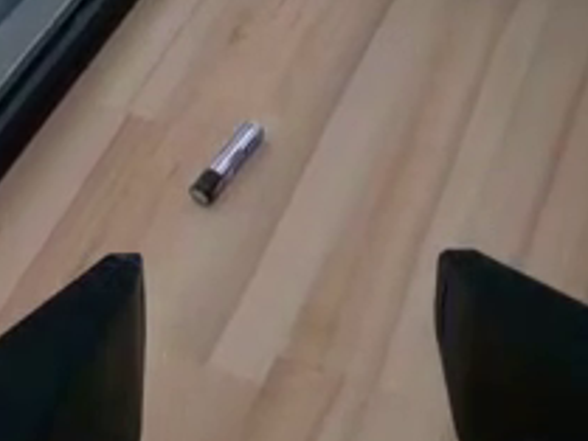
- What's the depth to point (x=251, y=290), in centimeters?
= 35.0
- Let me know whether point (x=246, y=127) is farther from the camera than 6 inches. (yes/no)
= Yes.
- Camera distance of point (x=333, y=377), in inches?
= 12.8
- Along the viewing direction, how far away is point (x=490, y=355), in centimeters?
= 9.3
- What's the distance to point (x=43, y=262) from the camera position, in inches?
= 14.7
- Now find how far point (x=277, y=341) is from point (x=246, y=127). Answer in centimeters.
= 10.1
